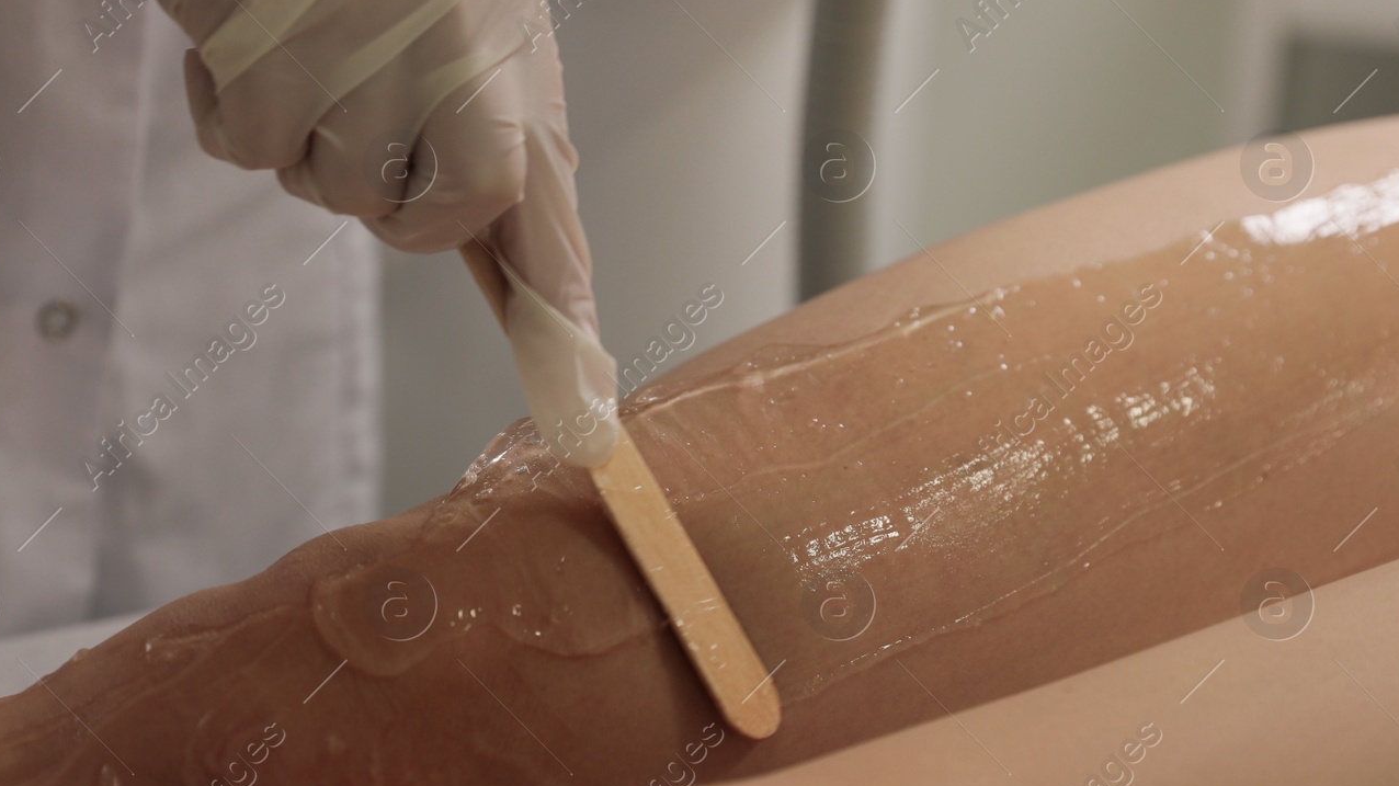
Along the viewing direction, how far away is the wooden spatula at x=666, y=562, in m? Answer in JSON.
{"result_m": 0.424}
